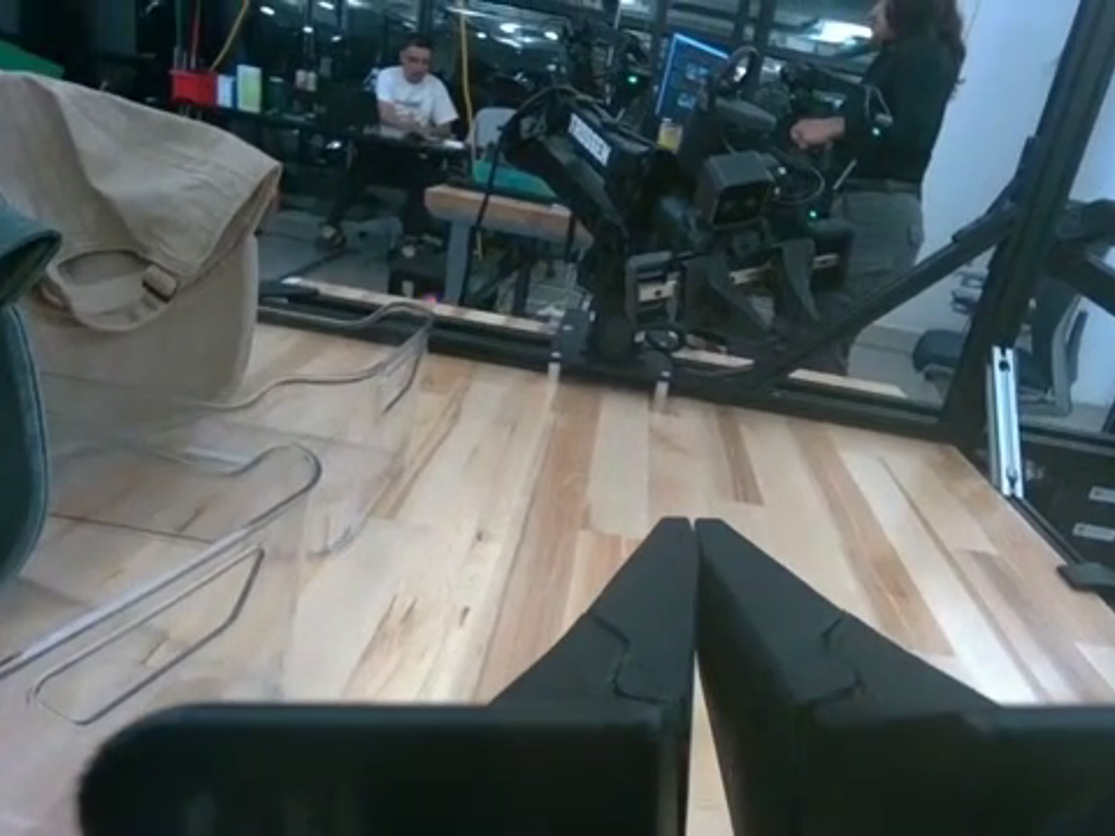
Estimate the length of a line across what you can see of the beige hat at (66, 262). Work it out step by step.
True span ~ 16.7 cm
Opposite edges: (49, 369), (95, 92)
Apparent span = sqrt((95 - 49)**2 + (369 - 92)**2) = 281 px
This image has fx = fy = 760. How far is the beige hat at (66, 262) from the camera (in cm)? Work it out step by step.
Depth = focal length * true span / apparent span = 760 * 16.7 / 281 = 45.2 cm
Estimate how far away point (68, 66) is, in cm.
431.7
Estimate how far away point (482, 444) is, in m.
0.57
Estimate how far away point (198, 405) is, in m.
0.49
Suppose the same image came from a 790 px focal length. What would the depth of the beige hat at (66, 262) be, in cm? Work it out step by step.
Depth = focal length * true span / apparent span = 790 * 16.7 / 281 = 47.0 cm
